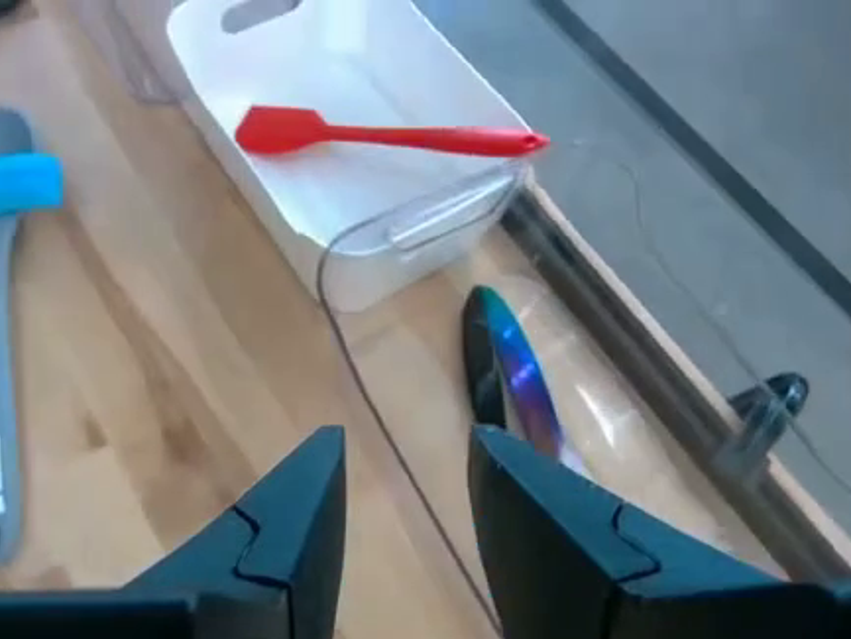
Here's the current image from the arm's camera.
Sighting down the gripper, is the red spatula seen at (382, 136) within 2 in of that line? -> Yes.
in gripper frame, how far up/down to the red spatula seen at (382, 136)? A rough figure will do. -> You'd move 4 cm up.
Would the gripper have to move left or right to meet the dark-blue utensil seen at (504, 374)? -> Pretty sure it's right.
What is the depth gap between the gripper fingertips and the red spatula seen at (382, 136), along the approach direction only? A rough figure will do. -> 30 cm forward.
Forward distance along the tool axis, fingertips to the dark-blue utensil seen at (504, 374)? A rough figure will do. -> 24 cm or so.
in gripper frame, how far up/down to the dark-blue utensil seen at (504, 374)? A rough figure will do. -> It's 9 cm down in the gripper's frame.
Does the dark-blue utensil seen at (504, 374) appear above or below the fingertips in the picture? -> In the picture, the dark-blue utensil seen at (504, 374) is above the fingertips.
